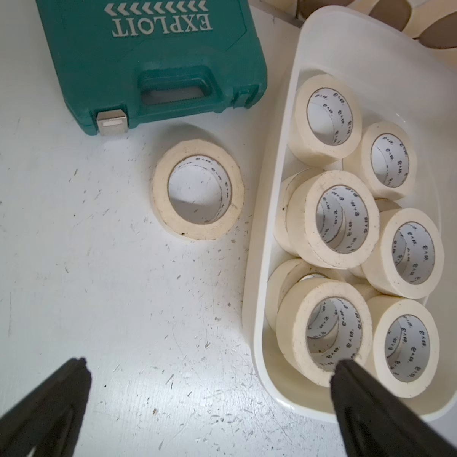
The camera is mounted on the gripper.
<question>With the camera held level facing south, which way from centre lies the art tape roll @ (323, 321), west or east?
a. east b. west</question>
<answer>b. west</answer>
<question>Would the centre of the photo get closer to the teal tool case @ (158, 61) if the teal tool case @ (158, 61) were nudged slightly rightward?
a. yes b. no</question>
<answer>a. yes</answer>
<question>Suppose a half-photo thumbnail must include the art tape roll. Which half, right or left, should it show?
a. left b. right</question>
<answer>b. right</answer>
